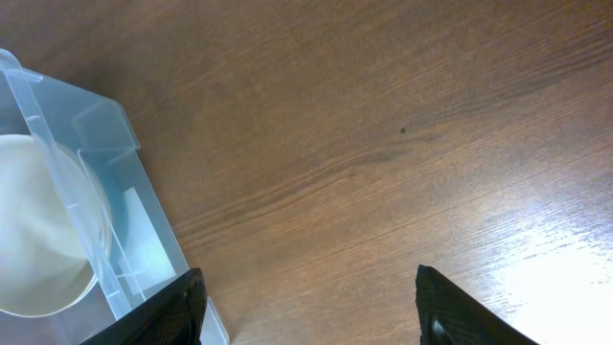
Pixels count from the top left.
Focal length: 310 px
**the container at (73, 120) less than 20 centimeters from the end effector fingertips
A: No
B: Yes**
A

